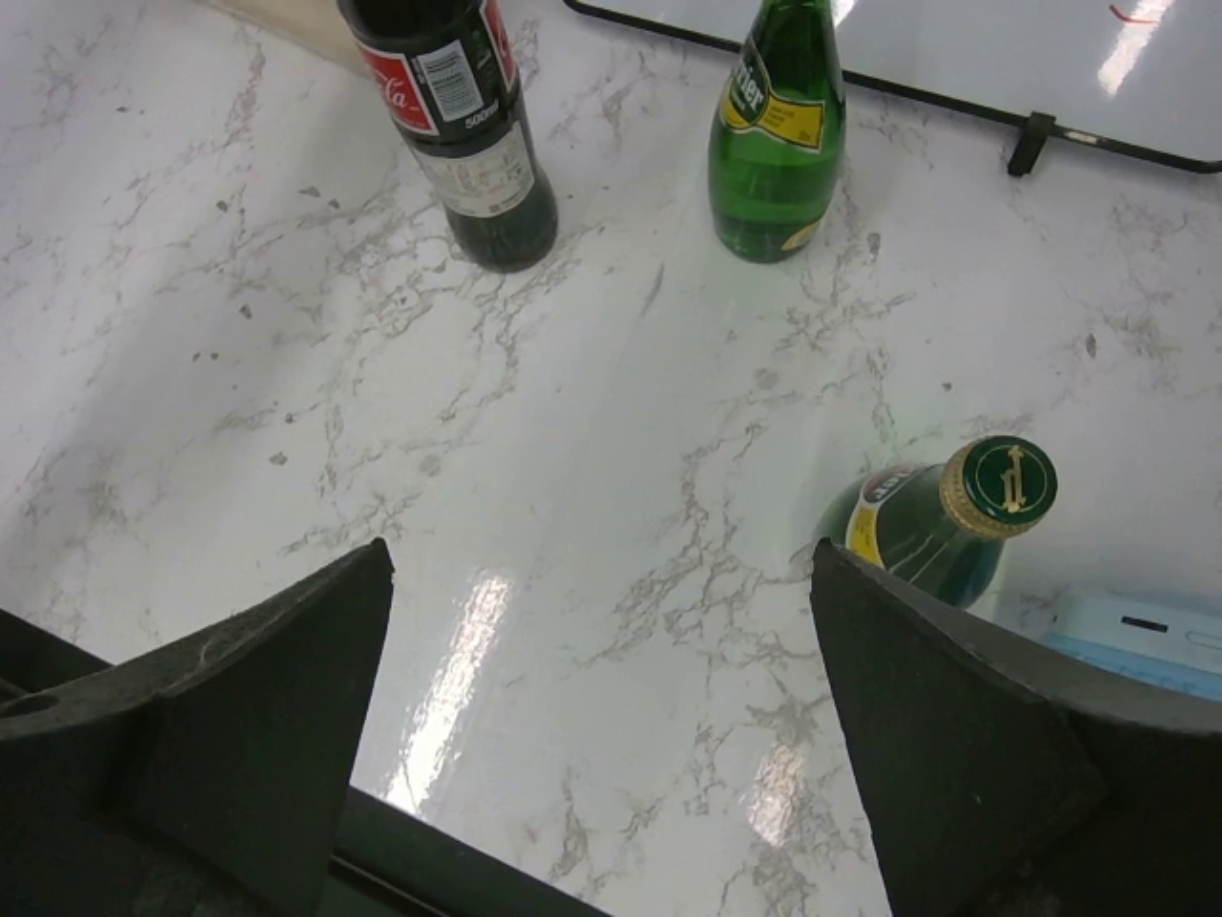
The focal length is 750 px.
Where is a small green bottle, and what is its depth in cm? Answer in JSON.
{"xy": [936, 524], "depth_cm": 23.4}
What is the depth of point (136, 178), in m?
0.509
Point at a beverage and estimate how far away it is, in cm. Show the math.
Pixel: (778, 125)
Opposite edges: (712, 126), (842, 133)
Apparent size = √((842 − 712)² + (133 − 126)²) = 130 px
Real size ≈ 6.1 cm
Distance from the camera = focal length × real size ÷ apparent size = 750 × 6.1 ÷ 130 = 35.2 cm
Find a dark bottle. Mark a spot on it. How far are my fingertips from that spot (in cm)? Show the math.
Where the fingertips would meet: at (597, 564), depth ≈ 14.9 cm
Dark bottle: at (440, 56), depth ≈ 29.7 cm
Ahead = object depth − fingertip depth = 29.7 − 14.9 = 14.8 cm
Right of the fingertips ≈ -6.5 cm
Down from the fingertips ≈ -18.3 cm
Distance = √(ahead² + right² + down²) = √(14.8² + (-6.5)² + (-18.3)²) = 24.4 cm
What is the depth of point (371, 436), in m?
0.432
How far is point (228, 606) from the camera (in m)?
0.413
